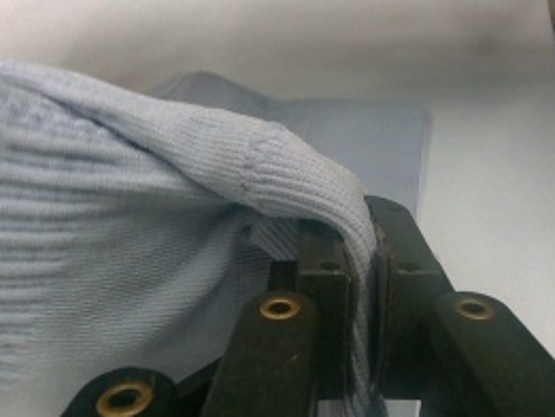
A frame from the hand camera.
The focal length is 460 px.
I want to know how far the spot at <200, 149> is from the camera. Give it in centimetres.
10 centimetres, roughly.
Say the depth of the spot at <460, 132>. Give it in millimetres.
Depth: 232 millimetres.
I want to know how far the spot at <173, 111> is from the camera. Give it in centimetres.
The camera is 11 centimetres from the spot at <173, 111>.
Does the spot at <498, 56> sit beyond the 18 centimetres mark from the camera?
Yep.
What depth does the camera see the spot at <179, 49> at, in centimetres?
Approximately 30 centimetres.
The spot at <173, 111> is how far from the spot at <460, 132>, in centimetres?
17 centimetres
